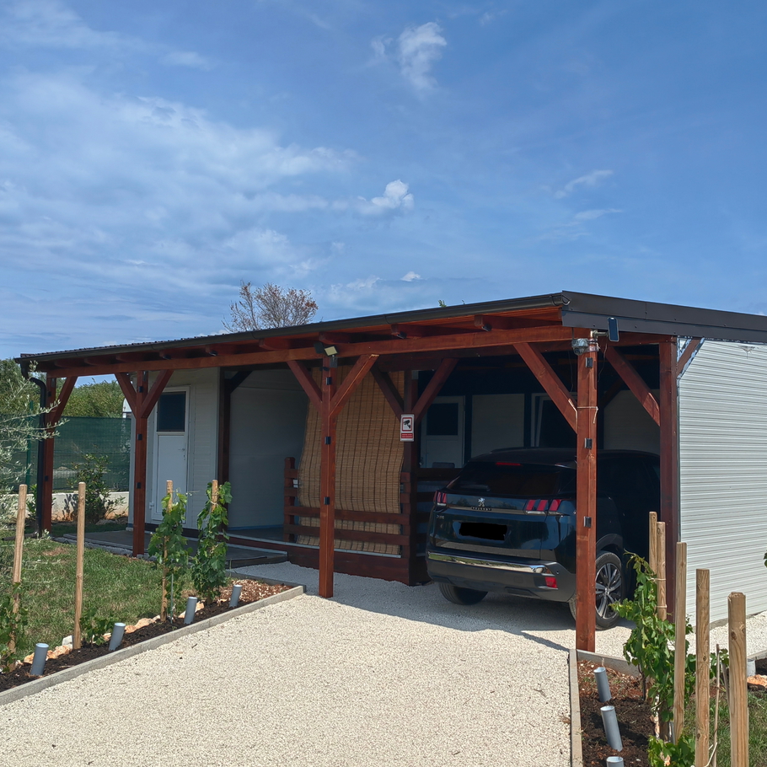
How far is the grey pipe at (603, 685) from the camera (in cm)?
613.9
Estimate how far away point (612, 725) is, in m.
5.139
